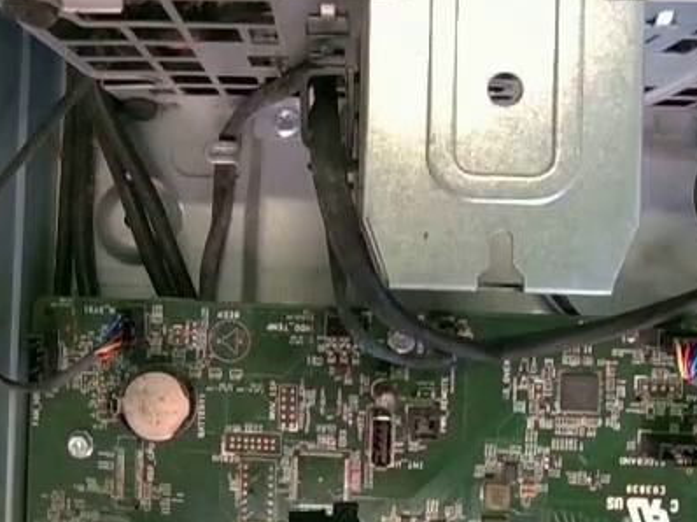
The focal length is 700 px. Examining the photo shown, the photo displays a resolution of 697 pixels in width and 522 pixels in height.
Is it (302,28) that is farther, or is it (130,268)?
(130,268)

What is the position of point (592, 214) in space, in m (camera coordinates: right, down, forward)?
(0.042, -0.008, 0.125)

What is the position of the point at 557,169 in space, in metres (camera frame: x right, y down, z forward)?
(0.036, -0.016, 0.124)

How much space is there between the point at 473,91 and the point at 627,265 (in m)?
0.121

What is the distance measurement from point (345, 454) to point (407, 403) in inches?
0.92

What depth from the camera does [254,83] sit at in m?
0.194

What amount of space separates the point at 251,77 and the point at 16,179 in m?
0.073

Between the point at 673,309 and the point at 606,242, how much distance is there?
0.085 m

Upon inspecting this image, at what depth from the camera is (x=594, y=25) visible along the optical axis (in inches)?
4.92

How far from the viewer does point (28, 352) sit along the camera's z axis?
0.640 ft

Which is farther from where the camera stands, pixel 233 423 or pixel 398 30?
pixel 233 423

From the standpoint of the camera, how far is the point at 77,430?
0.202 meters

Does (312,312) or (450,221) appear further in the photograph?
(312,312)

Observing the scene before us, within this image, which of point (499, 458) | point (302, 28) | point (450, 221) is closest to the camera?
point (450, 221)

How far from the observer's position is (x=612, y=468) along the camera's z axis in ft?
0.683

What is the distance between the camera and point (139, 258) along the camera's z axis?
0.219 m

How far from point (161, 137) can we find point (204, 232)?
1.34 inches

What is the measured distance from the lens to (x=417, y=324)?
0.507ft

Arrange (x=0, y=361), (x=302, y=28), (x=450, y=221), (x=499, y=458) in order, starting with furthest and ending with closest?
(x=499, y=458), (x=0, y=361), (x=302, y=28), (x=450, y=221)

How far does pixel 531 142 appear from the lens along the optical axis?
0.407 feet

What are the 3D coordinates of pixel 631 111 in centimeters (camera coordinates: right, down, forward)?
(4.9, -2.6, 12.5)

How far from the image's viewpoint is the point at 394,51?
0.124 m

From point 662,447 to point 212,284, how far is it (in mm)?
140
